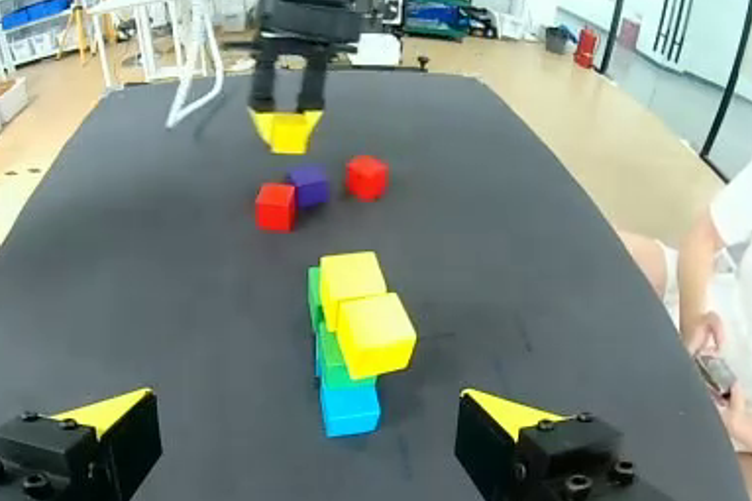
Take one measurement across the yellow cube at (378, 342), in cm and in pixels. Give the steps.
Physical size ≈ 3.8 cm
Edges: (368, 298), (385, 373)
Apparent size = √((385 - 368)² + (373 - 298)²) = 77 px
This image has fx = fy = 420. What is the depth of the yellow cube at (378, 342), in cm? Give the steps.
Depth = focal length × physical size / apparent size = 420 × 3.8 / 77 = 20.7 cm
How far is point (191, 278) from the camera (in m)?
0.33
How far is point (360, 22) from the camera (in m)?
0.29
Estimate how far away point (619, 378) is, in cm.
25.5
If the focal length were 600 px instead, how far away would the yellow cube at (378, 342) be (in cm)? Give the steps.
Depth = focal length × physical size / apparent size = 600 × 3.8 / 77 = 29.6 cm
